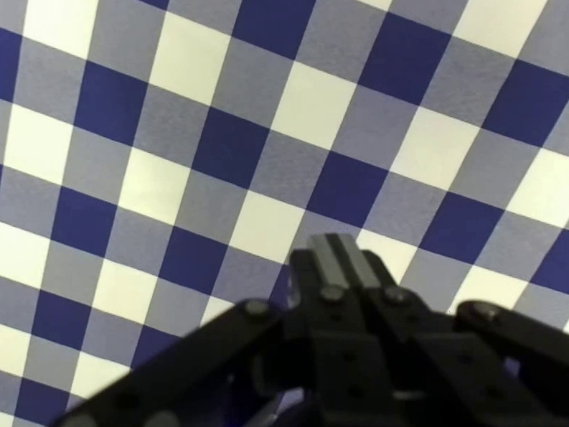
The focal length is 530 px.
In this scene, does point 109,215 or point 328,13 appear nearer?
point 328,13

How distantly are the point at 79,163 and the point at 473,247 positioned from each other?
27.3cm

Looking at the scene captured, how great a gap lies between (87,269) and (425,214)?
24.1 cm

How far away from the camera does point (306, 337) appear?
11.9cm

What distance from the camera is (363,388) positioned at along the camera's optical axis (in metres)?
0.091

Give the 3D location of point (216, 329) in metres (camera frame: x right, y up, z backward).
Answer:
(-0.015, -0.025, -0.111)

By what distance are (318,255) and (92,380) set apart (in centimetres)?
32.6

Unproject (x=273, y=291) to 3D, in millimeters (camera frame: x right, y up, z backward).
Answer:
(-8, -56, -382)

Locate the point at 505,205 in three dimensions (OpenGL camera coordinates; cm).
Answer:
(14.3, 0.5, -36.0)

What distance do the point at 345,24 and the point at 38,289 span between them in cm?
28.4

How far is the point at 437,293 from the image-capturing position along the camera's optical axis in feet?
1.260

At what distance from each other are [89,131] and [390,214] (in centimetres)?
20.7

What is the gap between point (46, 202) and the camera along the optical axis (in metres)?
0.353

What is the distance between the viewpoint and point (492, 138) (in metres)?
0.342

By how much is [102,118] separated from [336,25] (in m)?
0.157

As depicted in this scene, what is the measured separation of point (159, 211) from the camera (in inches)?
14.04

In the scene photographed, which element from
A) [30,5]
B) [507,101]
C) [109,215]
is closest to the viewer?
[30,5]

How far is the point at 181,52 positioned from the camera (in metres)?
0.318

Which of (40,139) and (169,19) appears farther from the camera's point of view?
(40,139)

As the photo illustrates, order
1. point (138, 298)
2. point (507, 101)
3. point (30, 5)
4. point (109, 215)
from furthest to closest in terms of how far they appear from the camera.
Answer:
point (138, 298) > point (109, 215) > point (507, 101) > point (30, 5)

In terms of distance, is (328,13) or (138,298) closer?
(328,13)

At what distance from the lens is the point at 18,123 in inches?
13.07

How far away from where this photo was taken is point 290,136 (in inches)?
13.34
